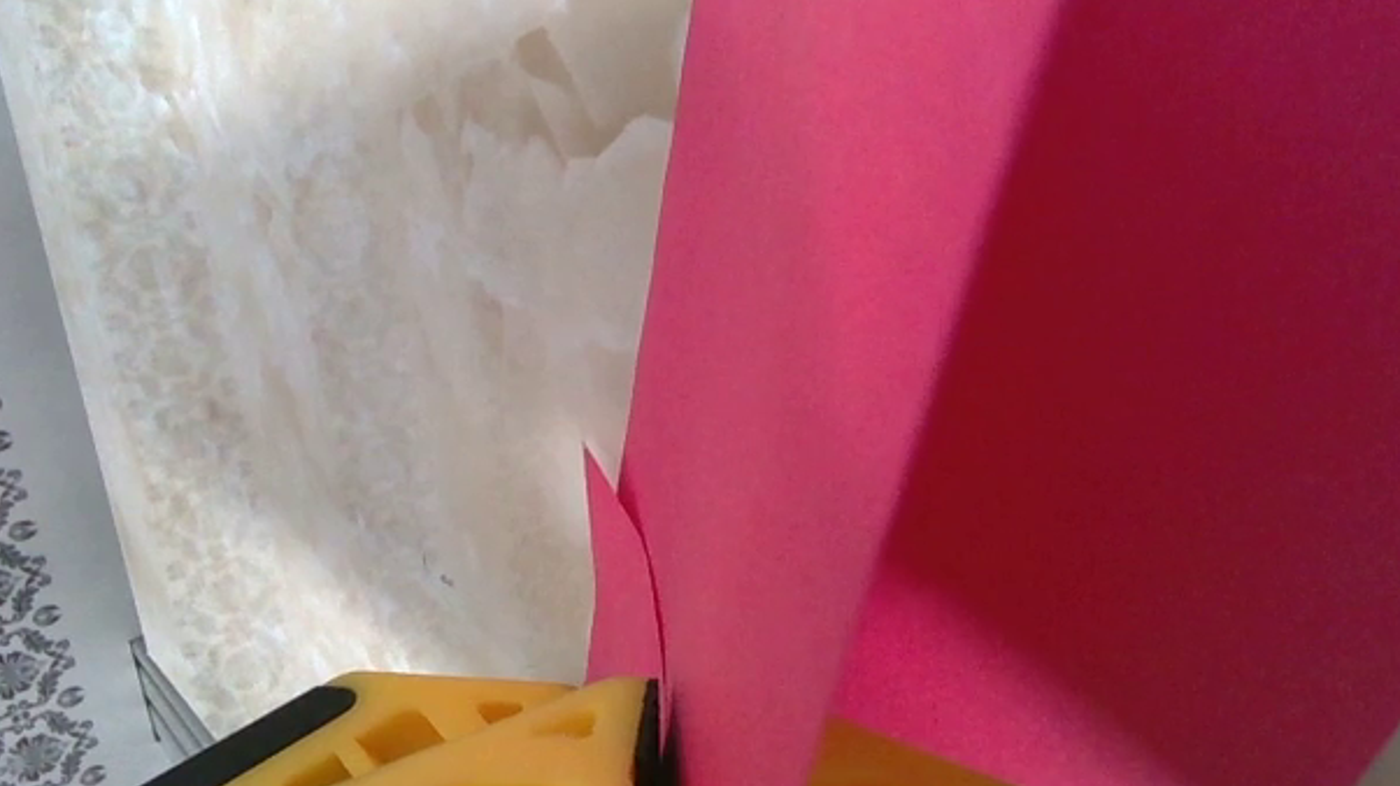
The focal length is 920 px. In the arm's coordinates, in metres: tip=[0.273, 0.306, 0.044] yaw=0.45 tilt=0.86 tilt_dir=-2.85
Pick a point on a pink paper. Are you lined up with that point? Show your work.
Pink paper: at (1136, 526)
Spot straight below the gripper: (872, 598)
Error right in the image ≈ 0.031 m
Error up in the image ≈ 0.025 m
Image right, in the arm's axes = (cos(yaw), sin(yaw)) = (cos(0.45), sin(0.45)) = (0.900, 0.435)
Image up, in the arm's axes = (-sin(yaw), cos(yaw)) = (-0.435, 0.900)
Move = error right * image right + error up * image up = 0.031 * (0.900, 0.435) + 0.025 * (-0.435, 0.900) = (0.017, 0.036) m
New position = tip + move = (0.273, 0.306) + (0.017, 0.036) = (0.290, 0.342) m
Distance to move = sqrt(0.017^2 + 0.036^2) = 0.040 m
Lined up (within 0.02 m)? 0.040 >= 0.02, so no
